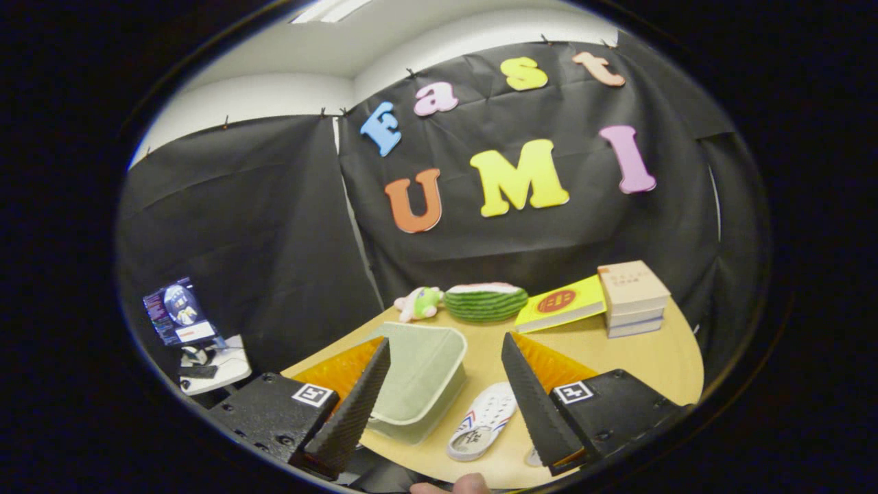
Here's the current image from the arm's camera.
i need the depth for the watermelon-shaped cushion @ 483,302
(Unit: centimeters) 68
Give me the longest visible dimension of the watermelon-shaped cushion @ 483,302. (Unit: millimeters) 280
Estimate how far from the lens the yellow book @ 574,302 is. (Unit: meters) 0.53
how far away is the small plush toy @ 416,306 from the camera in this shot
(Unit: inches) 32
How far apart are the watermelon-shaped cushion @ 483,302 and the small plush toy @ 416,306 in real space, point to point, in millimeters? 269
